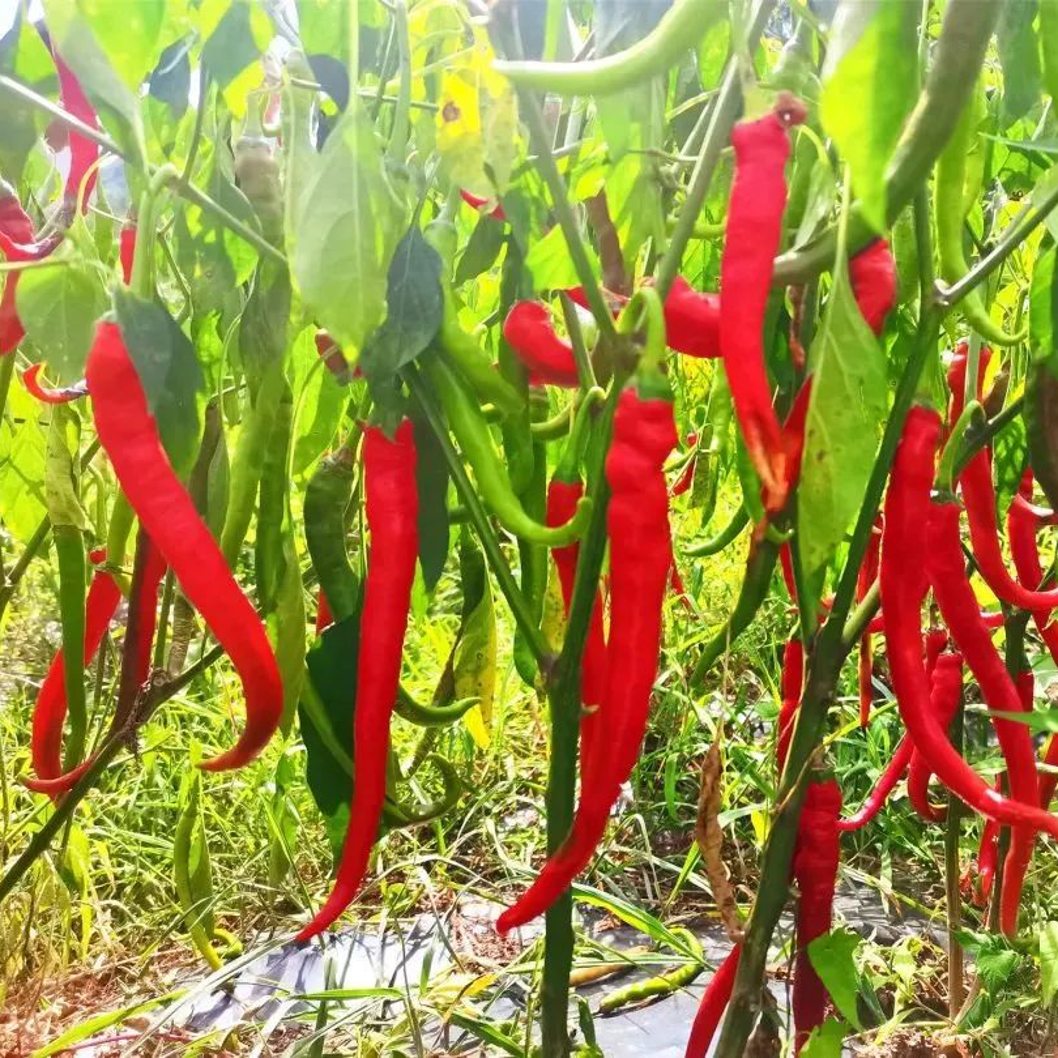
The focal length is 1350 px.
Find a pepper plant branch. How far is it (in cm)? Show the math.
Position in the image: (476, 516)
Opposite edges: (409, 365), (544, 660)
Apparent size = sqrt((544 - 409)^2 + (660 - 365)^2) = 324 px
Physical size ≈ 13.2 cm
Distance from the camera = focal length * physical size / apparent size = 1350 * 13.2 / 324 = 55.0 cm
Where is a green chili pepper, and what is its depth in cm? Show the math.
Position in the image: (958, 221)
Opposite edges: (977, 82), (977, 333)
Apparent size = 333 - 82 = 251 px
Physical size ≈ 9.1 cm
Distance from the camera = focal length * physical size / apparent size = 1350 * 9.1 / 251 = 48.9 cm
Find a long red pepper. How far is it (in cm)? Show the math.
Position in the image: (627, 635)
Opposite edges: (538, 914), (661, 402)
Apparent size = sqrt((661 - 538)^2 + (914 - 402)^2) = 527 px
Physical size ≈ 19.7 cm
Distance from the camera = focal length * physical size / apparent size = 1350 * 19.7 / 527 = 50.5 cm
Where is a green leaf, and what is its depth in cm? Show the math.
Position in the image: (839, 427)
Opposite edges: (817, 588), (844, 276)
Apparent size = sqrt((844 - 817)^2 + (588 - 276)^2) = 313 px
Physical size ≈ 10.2 cm
Distance from the camera = focal length * physical size / apparent size = 1350 * 10.2 / 313 = 44.0 cm
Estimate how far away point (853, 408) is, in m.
0.435
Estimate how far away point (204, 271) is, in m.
0.622
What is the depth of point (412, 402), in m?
0.549
